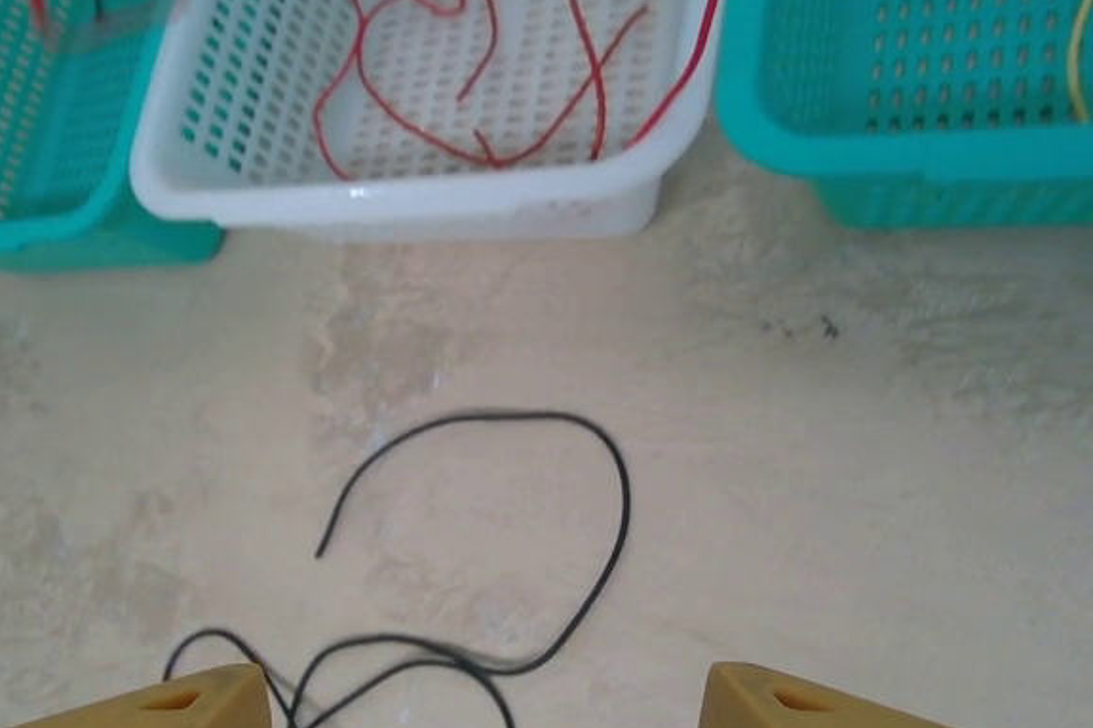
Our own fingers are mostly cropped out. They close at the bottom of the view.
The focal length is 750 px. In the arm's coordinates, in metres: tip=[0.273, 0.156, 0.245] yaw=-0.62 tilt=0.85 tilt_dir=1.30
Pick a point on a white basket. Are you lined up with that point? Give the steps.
White basket: at (229, 156)
Spot straight below the gripper: (698, 681)
Gap right in the image: about -0.203 m
Gap up in the image: about 0.255 m
Image right, in the arm's axes = (cos(yaw), sin(yaw)) = (cos(-0.62), sin(-0.62)) = (0.814, -0.581)
Image up, in the arm's axes = (-sin(yaw), cos(yaw)) = (0.581, 0.814)
Move = gap right * image right + gap up * image up = -0.203 * (0.814, -0.581) + 0.255 * (0.581, 0.814) = (-0.017, 0.326) m
Target = tip + move = (0.273, 0.156) + (-0.017, 0.326) = (0.256, 0.482) m
Distance to move = sqrt((-0.017)^2 + 0.326^2) = 0.326 m
Lined up (within 0.02 m)? 0.326 >= 0.02, so no
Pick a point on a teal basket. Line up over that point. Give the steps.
Teal basket: at (909, 92)
Spot straight below the gripper: (698, 681)
Gap right in the image: about 0.112 m
Gap up in the image: about 0.244 m
Image right, in the arm's axes = (cos(yaw), sin(yaw)) = (cos(-0.62), sin(-0.62)) = (0.814, -0.581)
Image up, in the arm's axes = (-sin(yaw), cos(yaw)) = (0.581, 0.814)
Move = gap right * image right + gap up * image up = 0.112 * (0.814, -0.581) + 0.244 * (0.581, 0.814) = (0.233, 0.134) m
Target = tip + move = (0.273, 0.156) + (0.233, 0.134) = (0.506, 0.290) m
Distance to move = sqrt(0.233^2 + 0.134^2) = 0.269 m
Already lined up (within 0.02 m)? 0.269 >= 0.02, so no
